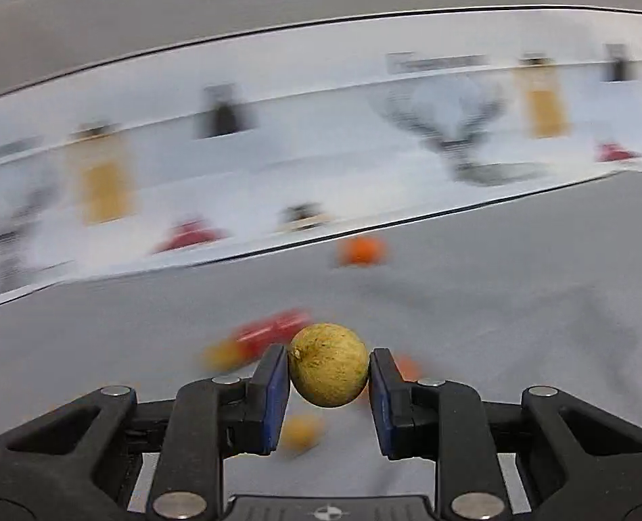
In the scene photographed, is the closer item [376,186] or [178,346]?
[178,346]

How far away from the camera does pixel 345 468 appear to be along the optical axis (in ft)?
0.989

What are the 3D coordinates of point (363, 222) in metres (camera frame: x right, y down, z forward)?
(0.048, -0.043, 0.571)

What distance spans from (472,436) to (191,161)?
0.581 metres

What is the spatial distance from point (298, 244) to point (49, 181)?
339mm

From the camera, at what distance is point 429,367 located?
36.6cm

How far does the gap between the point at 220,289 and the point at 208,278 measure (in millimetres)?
27

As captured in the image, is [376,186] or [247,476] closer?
[247,476]

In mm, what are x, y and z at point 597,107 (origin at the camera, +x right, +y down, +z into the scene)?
(424, -231, 668)

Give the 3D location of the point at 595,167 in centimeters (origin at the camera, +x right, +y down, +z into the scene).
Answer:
(37.6, -12.4, 61.4)

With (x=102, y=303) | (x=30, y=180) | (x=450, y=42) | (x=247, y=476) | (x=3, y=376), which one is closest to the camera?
(x=247, y=476)

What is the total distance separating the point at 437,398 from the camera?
9.7 centimetres

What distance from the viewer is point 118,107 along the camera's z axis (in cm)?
57.8

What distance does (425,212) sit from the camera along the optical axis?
57.2 centimetres

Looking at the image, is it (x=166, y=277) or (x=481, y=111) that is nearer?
(x=166, y=277)

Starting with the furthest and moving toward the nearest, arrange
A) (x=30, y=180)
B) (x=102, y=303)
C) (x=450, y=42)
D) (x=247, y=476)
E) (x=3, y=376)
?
(x=450, y=42)
(x=30, y=180)
(x=102, y=303)
(x=3, y=376)
(x=247, y=476)

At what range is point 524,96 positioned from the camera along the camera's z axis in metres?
0.653

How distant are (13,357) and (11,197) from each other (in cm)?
25.4

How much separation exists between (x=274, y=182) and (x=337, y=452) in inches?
15.25

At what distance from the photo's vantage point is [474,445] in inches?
2.92

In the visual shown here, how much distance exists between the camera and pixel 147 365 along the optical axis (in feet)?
1.346

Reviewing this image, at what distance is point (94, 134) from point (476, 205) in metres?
0.477

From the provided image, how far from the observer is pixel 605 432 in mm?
75
